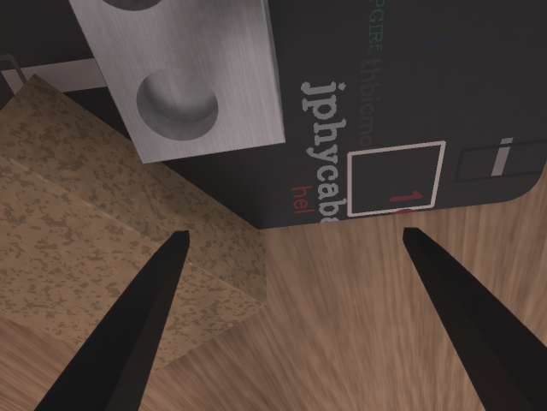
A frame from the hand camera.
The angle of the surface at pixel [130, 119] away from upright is 90 degrees.
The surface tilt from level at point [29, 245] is 0 degrees.
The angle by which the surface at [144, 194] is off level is 90 degrees.
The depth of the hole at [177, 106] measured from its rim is 1 centimeter.
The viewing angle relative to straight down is 42 degrees.
